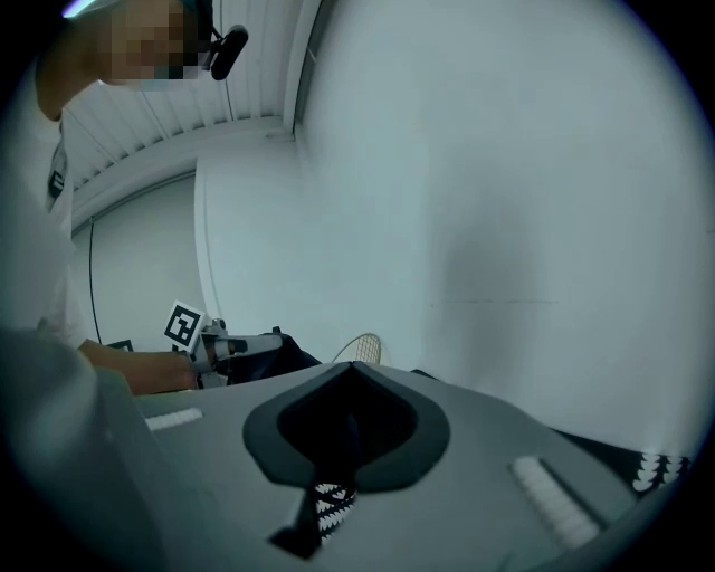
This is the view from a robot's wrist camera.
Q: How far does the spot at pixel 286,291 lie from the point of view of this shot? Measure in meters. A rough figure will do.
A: Depth: 1.51 meters.
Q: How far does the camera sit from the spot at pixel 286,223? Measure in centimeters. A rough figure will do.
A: Close to 152 centimeters.
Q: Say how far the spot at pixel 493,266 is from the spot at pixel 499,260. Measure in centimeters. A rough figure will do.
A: 2 centimeters or so.
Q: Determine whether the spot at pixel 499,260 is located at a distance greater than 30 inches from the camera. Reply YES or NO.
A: NO
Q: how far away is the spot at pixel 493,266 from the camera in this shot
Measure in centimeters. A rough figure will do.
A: The spot at pixel 493,266 sits about 35 centimeters away.
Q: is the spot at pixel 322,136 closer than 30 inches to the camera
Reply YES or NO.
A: NO
